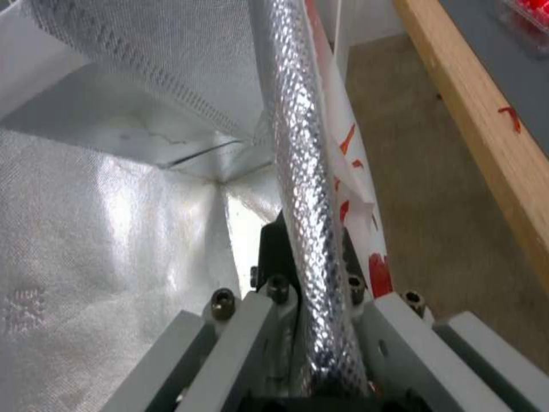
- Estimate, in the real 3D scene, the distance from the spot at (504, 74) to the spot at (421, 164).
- approximately 0.877 meters
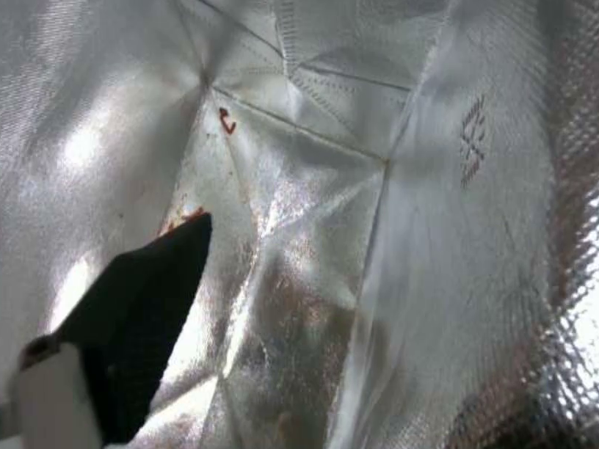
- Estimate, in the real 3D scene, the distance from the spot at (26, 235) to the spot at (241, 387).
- approximately 0.160 meters
